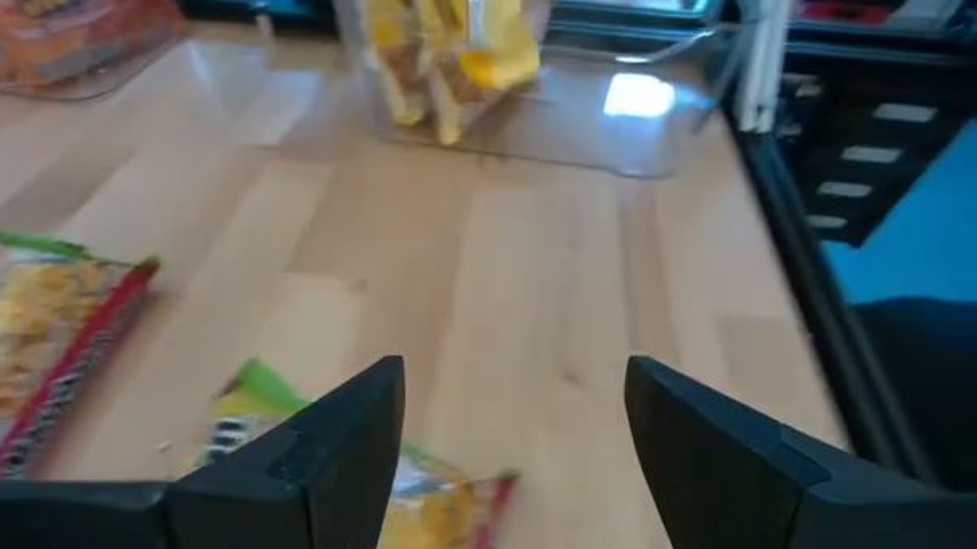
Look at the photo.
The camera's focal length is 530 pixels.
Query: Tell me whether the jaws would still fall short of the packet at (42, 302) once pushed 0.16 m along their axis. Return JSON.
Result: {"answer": false}
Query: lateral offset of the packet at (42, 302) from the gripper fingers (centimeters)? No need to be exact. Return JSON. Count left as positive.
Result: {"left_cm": 19}
